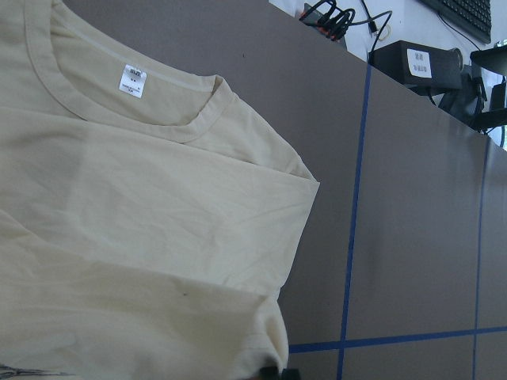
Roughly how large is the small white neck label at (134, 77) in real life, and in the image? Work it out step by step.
Actual span ≈ 2.6 cm
Opposite edges: (129, 94), (137, 68)
Apparent span = √((137 − 129)² + (94 − 68)²) = 27 px
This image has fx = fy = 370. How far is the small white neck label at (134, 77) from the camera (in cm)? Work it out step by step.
Depth = focal length × actual span / apparent span = 370 × 2.6 / 27 = 35.6 cm
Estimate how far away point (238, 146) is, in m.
0.400
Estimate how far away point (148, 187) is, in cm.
33.9
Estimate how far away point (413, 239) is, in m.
0.601
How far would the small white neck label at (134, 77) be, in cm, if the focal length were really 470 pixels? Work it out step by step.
Depth = focal length × actual span / apparent span = 470 × 2.6 / 27 = 45.3 cm
